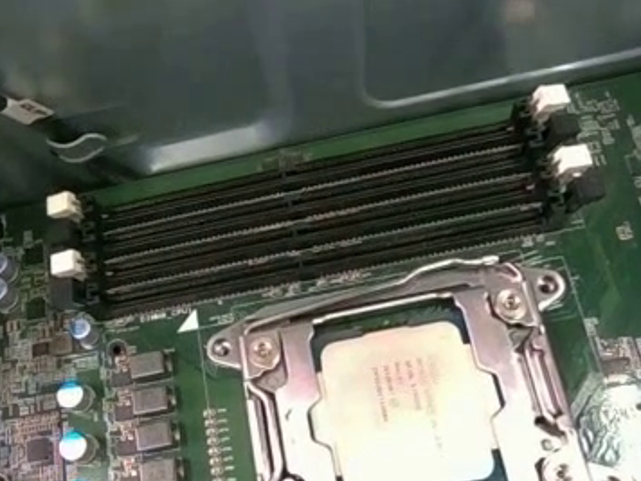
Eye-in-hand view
Tell me how far into the scene the point at x=339, y=24 sits, measured from the camera.

About 19.1cm.

Could you work out the distance between the cover located at x=276, y=391 and the point at x=339, y=24?

About 9.9cm.

How distant is the point at x=9, y=267 from the cpu located at x=406, y=399?

About 12.9cm.

How far is the cover located at x=276, y=391 from where the picture was taken?

About 19.4cm.

What is the Euclidean distance between the point at x=591, y=377 and the point at x=27, y=80?

About 17.0cm.

Please determine how far apart the point at x=150, y=298 and the point at x=341, y=249 are.

About 5.9cm.

Distance of the cpu located at x=406, y=399 from the lens?

About 18.9cm.

Depth ordering question: the point at x=27, y=80 in front of the point at x=9, y=267 relative to the camera? Yes or no?

Yes.

